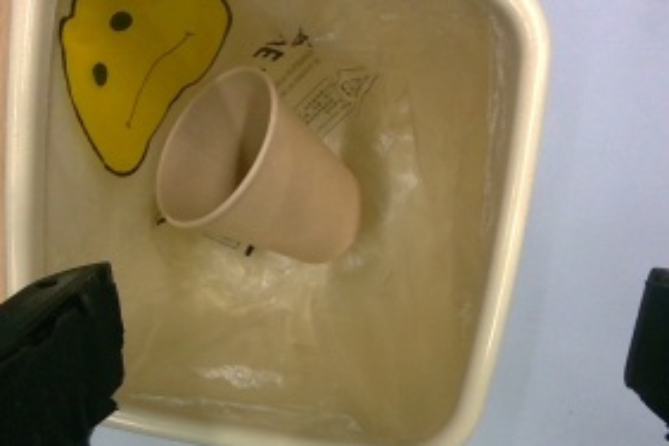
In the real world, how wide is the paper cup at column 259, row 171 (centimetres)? 6.3 centimetres.
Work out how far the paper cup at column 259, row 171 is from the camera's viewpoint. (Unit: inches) 7.7 inches.
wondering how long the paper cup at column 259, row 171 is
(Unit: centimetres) 9.5 centimetres.
